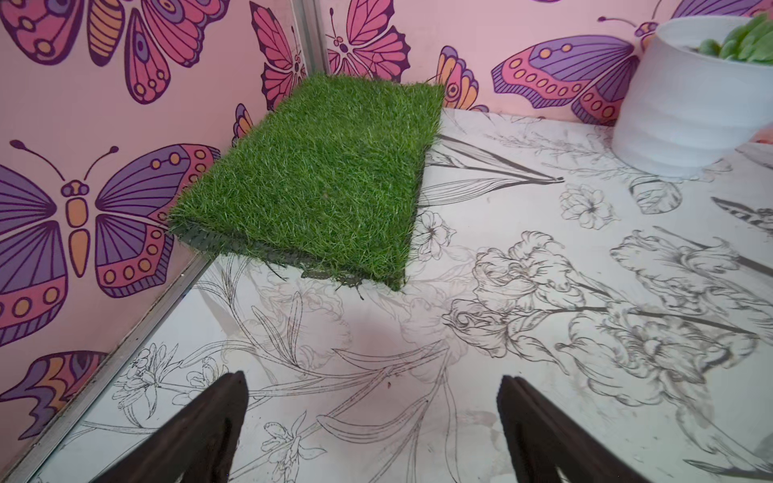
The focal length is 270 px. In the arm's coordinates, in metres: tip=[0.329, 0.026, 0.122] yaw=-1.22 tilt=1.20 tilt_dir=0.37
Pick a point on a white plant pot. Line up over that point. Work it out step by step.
White plant pot: pixel (690, 104)
Where the gripper would land: (384, 440)
Offset right in the picture ~ 0.292 m
Offset up in the picture ~ 0.224 m
Picture right, in the arm's axes = (cos(yaw), sin(yaw)) = (cos(-1.22), sin(-1.22)) = (0.344, -0.939)
Picture up, in the arm's axes = (-sin(yaw), cos(yaw)) = (0.939, 0.344)
Move = offset right * picture right + offset up * picture up = 0.292 * (0.344, -0.939) + 0.224 * (0.939, 0.344) = (0.311, -0.197) m
New position = tip + move = (0.329, 0.026) + (0.311, -0.197) = (0.640, -0.171) m
Length of the move = sqrt(0.311**2 + (-0.197)**2) = 0.368 m
Lined up to begin with (within 0.02 m)? 0.368 >= 0.02, so no
